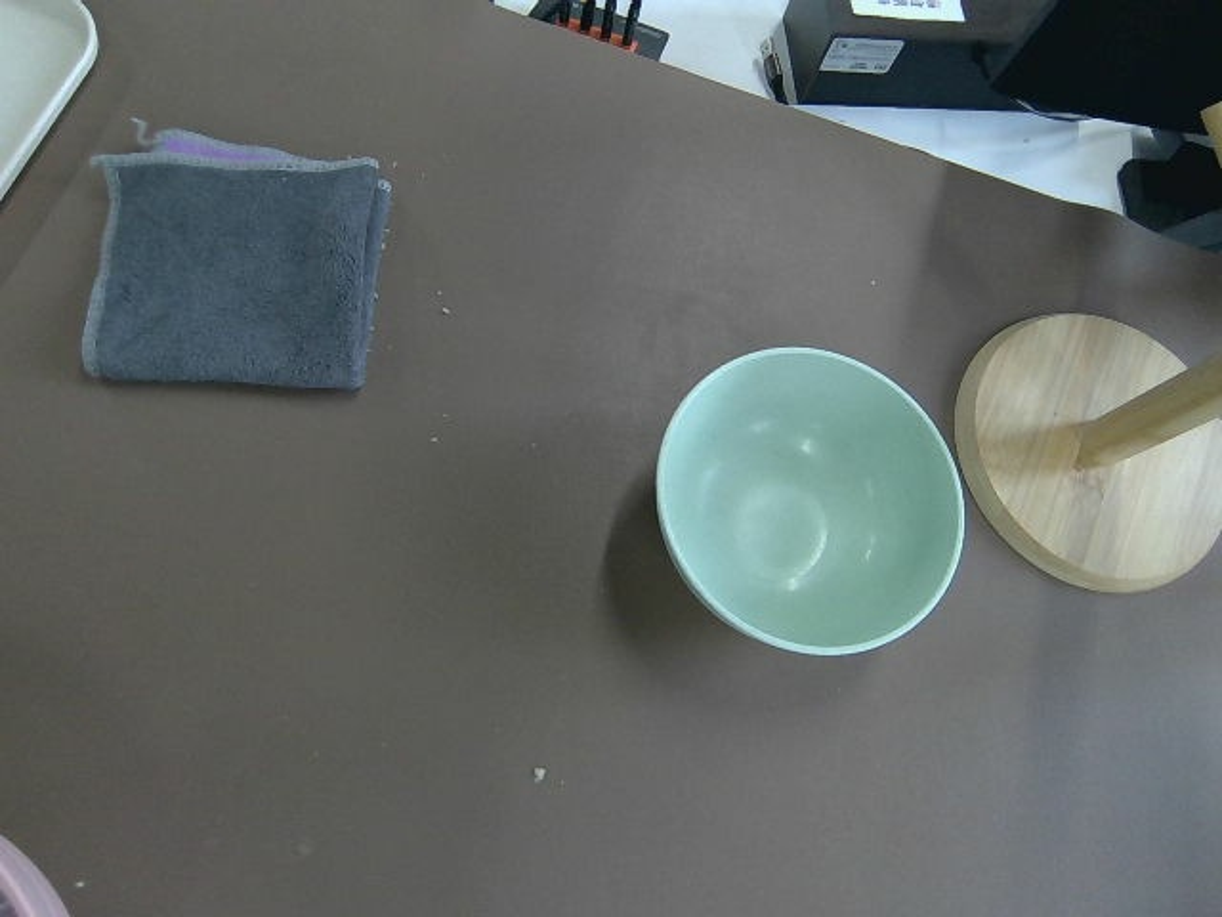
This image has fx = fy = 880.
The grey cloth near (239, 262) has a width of 12.4 centimeters.
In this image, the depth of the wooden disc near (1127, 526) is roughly 43.9 centimeters.
